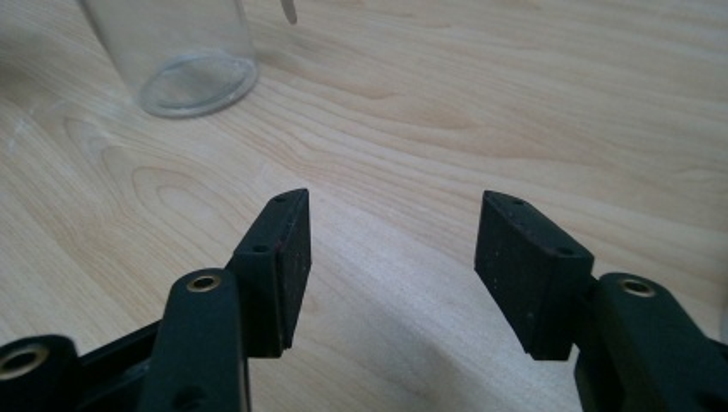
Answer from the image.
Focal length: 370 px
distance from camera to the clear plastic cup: 19 cm
